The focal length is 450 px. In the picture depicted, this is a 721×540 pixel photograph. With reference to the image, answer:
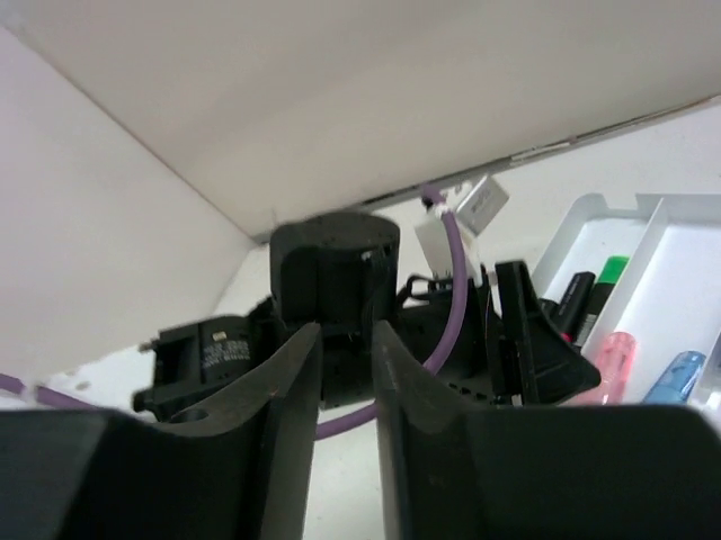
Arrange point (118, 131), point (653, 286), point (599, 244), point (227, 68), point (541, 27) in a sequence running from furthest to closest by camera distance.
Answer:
point (118, 131) > point (227, 68) > point (541, 27) > point (599, 244) > point (653, 286)

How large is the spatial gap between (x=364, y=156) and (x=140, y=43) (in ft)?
1.27

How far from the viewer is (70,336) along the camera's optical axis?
0.72 metres

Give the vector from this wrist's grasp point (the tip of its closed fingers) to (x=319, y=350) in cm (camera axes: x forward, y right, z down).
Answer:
(-0.6, -0.9, 0.5)

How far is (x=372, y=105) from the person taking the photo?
655mm

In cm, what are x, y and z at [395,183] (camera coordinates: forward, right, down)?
(76.8, 5.7, -15.4)

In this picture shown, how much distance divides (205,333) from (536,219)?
415mm

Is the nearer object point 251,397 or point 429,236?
point 251,397

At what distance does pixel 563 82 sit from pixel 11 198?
81.6 cm

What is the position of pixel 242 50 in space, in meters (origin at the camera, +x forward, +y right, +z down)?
(0.639, -0.173, -0.323)

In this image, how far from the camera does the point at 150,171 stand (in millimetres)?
862

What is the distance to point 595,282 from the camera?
0.42 m

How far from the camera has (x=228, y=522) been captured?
0.203 feet

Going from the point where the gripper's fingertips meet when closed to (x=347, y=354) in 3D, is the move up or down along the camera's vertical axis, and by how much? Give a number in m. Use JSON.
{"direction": "down", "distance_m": 0.028}

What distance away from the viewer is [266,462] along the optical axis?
0.246ft

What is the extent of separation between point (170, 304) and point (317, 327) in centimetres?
79.9

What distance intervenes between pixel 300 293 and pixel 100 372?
4.75 inches

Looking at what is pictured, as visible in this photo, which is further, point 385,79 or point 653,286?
point 385,79

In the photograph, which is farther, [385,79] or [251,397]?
[385,79]

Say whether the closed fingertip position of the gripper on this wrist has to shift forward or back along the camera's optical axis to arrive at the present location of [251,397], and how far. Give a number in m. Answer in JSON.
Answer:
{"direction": "back", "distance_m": 0.065}

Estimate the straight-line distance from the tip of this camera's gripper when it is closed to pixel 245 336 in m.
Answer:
0.13

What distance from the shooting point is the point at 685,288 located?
0.37m

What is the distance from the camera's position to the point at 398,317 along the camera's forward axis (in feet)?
0.86

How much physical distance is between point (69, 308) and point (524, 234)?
707 mm

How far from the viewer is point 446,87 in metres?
0.60

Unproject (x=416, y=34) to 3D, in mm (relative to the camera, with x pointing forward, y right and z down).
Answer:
(552, 67, -299)

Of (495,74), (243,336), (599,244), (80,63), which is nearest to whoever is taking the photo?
(243,336)
